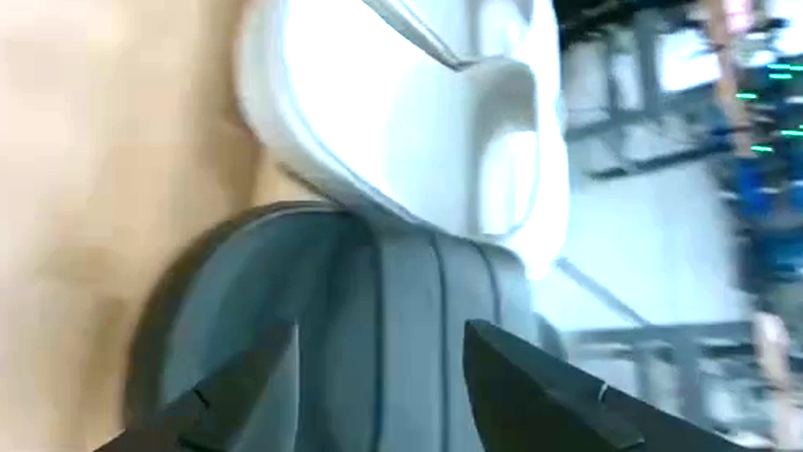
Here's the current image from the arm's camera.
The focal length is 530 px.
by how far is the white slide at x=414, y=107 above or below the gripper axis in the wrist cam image The white slide at x=414, y=107 is 3.1 centimetres up.
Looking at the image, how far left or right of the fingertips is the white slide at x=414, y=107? From here, 2.1 centimetres right.
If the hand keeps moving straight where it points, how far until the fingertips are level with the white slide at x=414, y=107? The white slide at x=414, y=107 is 15.2 centimetres ahead.
